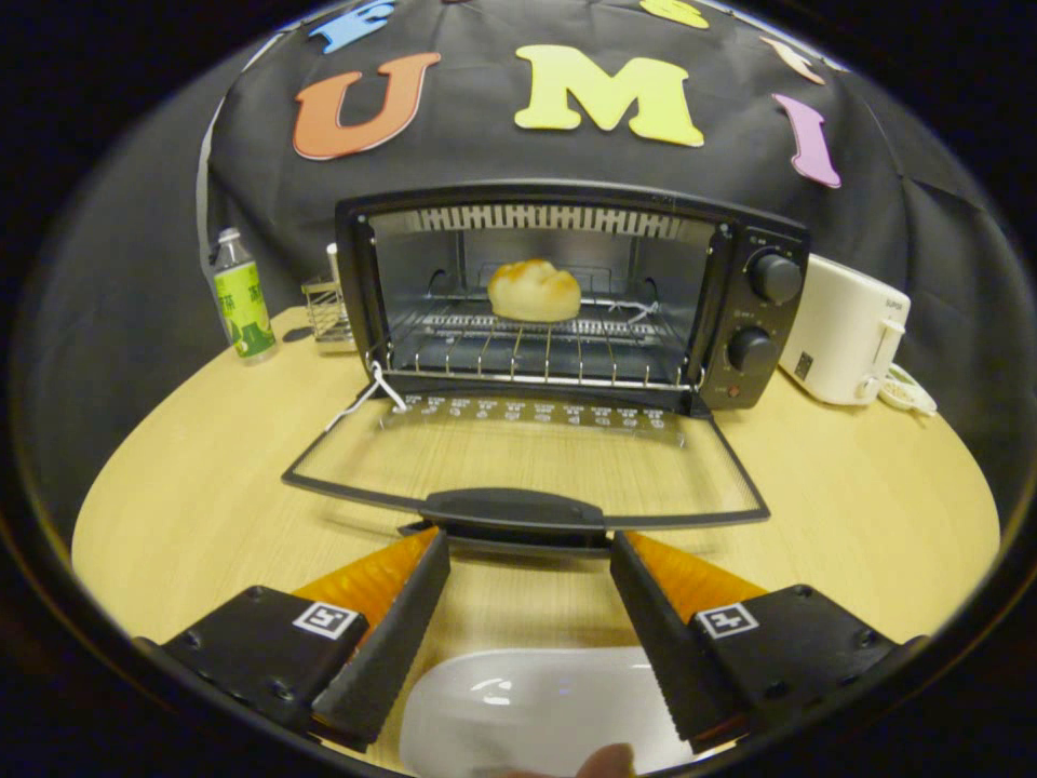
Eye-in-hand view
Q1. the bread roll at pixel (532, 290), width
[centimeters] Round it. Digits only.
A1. 7

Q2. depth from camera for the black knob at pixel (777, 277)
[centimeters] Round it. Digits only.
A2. 18

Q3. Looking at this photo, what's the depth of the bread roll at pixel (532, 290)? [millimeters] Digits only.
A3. 239

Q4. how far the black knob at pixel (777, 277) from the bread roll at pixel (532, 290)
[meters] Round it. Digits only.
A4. 0.17

